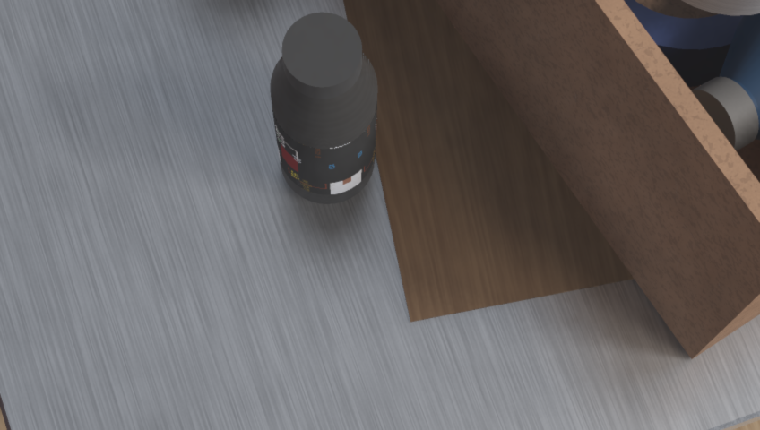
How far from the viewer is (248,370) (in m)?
0.721

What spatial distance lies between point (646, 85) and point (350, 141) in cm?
13.3

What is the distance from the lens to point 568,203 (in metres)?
0.742

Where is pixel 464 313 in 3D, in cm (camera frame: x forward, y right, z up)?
(73.0, 3.7, -4.3)

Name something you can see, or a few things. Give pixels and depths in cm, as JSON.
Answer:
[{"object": "bottle", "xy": [324, 109], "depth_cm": 63.7}]

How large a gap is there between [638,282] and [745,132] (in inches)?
4.01

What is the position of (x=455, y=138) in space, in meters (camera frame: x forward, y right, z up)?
(0.750, 0.034, 0.035)

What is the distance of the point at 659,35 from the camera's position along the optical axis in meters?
0.710

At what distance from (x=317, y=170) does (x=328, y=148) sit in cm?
3.1

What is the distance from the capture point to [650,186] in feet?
2.115

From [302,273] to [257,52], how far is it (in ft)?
0.350

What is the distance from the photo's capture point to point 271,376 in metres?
0.721

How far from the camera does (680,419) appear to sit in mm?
718

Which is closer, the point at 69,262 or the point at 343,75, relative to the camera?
the point at 343,75

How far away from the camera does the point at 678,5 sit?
2.513 ft

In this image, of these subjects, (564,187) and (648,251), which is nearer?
(648,251)

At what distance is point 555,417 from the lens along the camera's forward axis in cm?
71.8

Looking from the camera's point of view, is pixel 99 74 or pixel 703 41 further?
pixel 99 74
